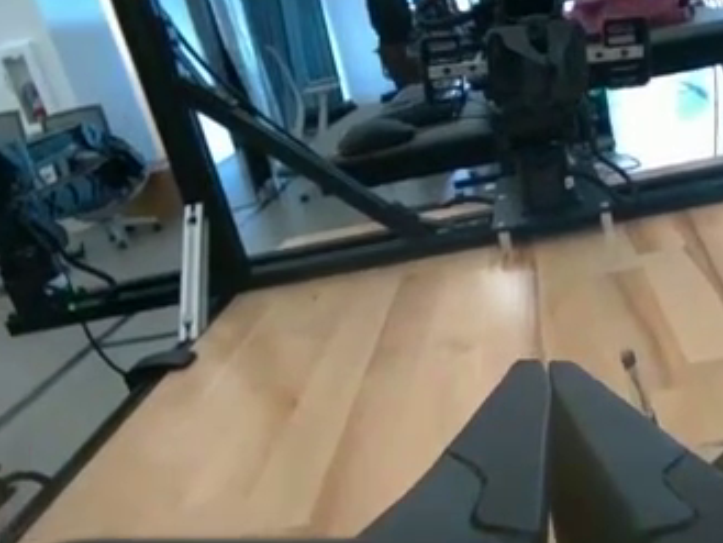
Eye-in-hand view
larger camera distance point <664, 207> or point <245, 7>	point <245, 7>
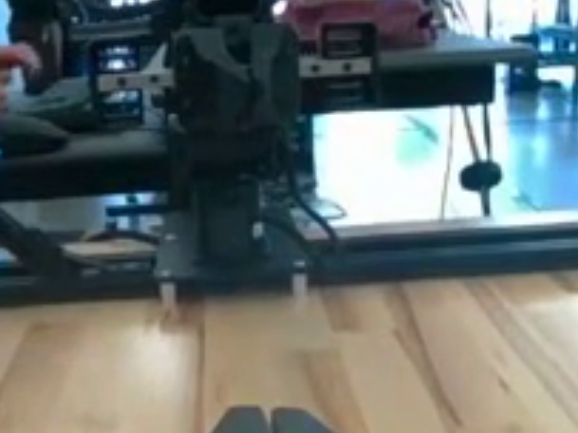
larger camera distance point <209, 366> or point <522, 252>	point <522, 252>
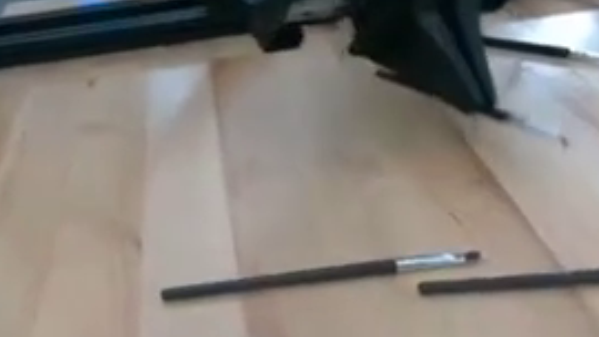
larger camera distance point <404, 7> or point <311, 300>	point <404, 7>
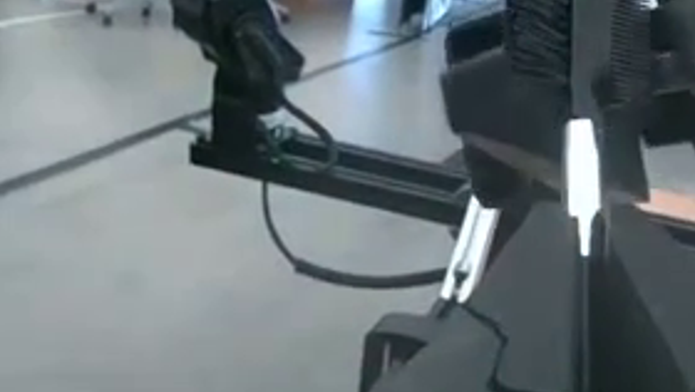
larger camera distance point <137, 296> or point <150, 45>	point <150, 45>
